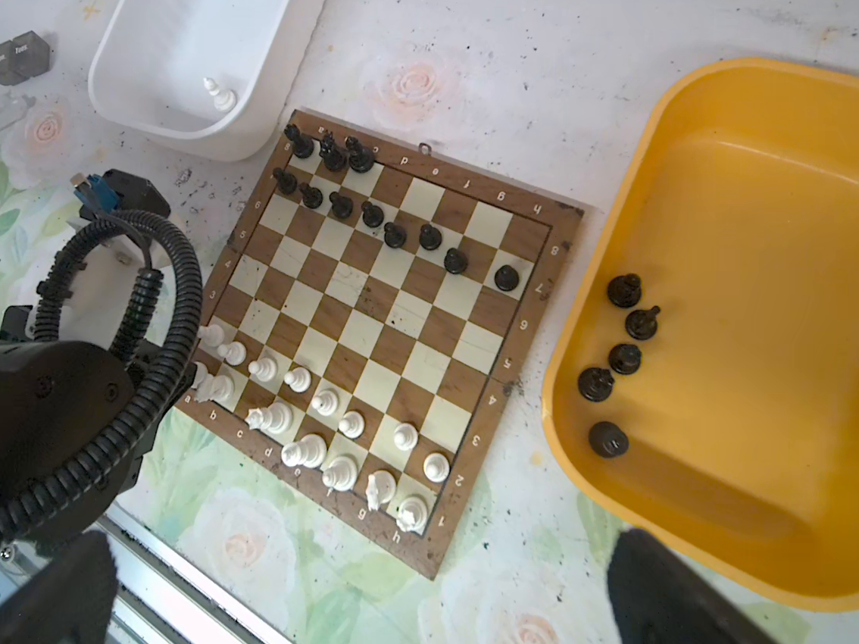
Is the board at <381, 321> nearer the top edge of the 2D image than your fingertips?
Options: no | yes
yes
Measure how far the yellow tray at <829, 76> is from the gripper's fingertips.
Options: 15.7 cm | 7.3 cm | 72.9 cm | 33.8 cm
33.8 cm
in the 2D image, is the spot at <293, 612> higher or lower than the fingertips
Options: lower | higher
lower
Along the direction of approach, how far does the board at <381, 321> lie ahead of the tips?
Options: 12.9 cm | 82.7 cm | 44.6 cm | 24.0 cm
24.0 cm
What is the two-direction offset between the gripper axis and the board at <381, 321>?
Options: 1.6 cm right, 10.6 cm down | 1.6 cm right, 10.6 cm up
1.6 cm right, 10.6 cm down
